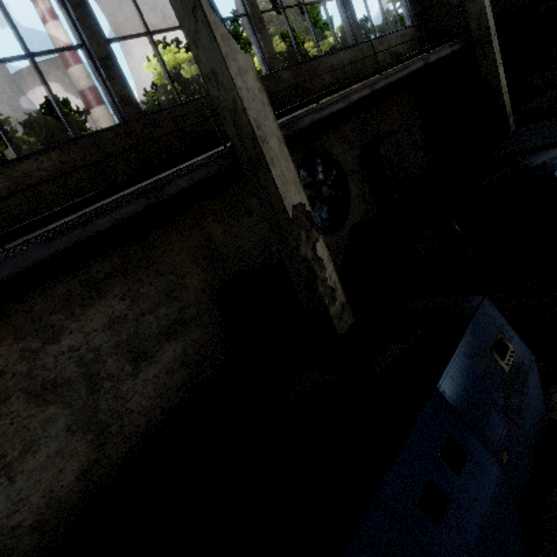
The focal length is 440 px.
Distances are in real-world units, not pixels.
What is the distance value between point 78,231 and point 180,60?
45.1 feet

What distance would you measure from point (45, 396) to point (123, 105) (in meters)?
4.80

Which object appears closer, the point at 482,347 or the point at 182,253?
the point at 482,347

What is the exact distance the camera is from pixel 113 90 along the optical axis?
7343mm

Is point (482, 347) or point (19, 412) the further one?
point (19, 412)

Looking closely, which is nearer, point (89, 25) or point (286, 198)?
point (286, 198)

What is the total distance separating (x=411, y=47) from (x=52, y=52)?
12.3 metres

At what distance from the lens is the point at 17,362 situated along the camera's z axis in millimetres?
6075

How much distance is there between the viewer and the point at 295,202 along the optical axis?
5869mm

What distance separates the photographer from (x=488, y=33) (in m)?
11.9

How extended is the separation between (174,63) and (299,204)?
41.1ft

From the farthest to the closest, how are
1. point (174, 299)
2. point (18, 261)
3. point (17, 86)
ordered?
point (17, 86) → point (174, 299) → point (18, 261)

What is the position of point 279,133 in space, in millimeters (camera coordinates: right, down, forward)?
(12, -1880, 5721)

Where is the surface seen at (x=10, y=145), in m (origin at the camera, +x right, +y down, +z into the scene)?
(-3.78, -1.87, 6.27)

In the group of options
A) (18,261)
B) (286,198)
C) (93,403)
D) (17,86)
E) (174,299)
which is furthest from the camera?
(17,86)

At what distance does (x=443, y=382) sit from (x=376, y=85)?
6906 mm

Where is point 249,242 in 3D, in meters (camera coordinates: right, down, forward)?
(-0.62, -0.76, 9.26)

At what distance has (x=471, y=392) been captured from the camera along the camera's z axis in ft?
12.2

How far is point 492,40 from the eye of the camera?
469 inches

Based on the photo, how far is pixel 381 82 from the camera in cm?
882

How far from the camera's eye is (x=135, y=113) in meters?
7.60

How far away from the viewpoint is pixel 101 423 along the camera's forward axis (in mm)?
6837

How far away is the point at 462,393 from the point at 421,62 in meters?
8.96
